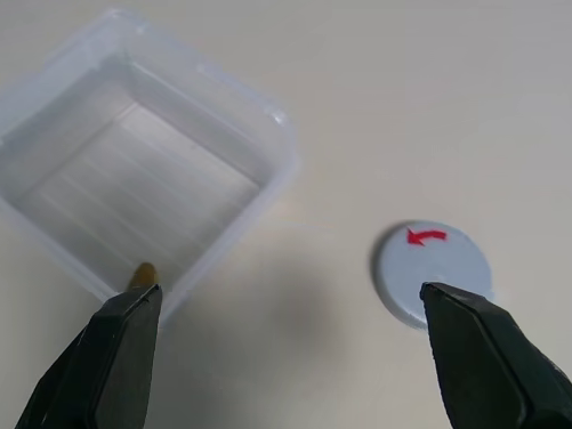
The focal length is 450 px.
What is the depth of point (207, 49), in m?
0.254
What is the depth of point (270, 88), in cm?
24.4
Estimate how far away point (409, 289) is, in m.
0.193
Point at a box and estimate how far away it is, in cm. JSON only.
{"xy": [126, 171], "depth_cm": 21.7}
